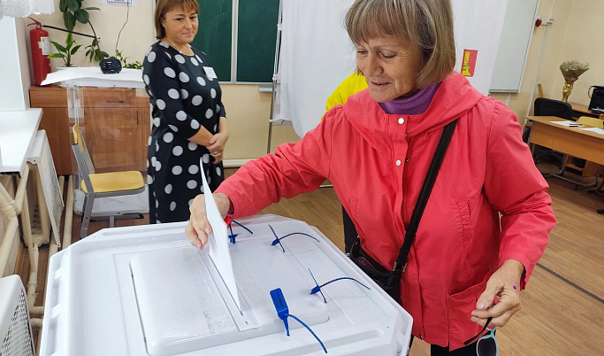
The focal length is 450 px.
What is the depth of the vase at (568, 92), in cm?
513.3
